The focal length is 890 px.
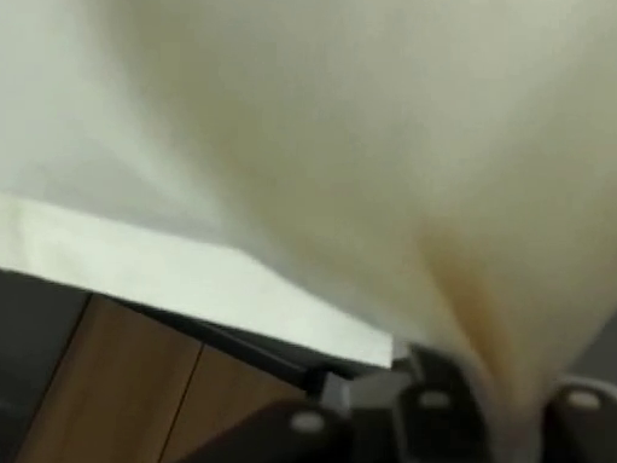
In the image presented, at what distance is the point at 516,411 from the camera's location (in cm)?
13.6

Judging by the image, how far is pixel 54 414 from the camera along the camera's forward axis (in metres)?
2.302

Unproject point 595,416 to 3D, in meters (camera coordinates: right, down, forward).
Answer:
(0.040, 0.026, 0.123)

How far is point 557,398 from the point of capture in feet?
0.421

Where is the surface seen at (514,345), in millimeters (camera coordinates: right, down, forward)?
(34, 19, 145)

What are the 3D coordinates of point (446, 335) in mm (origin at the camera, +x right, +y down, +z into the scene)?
(22, 17, 144)

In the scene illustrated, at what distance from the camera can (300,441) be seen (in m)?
0.113

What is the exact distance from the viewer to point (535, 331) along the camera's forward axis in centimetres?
14.4

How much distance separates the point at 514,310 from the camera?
0.477ft

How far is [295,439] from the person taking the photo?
0.373ft

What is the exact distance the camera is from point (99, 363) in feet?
7.987

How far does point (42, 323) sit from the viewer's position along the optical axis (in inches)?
88.69
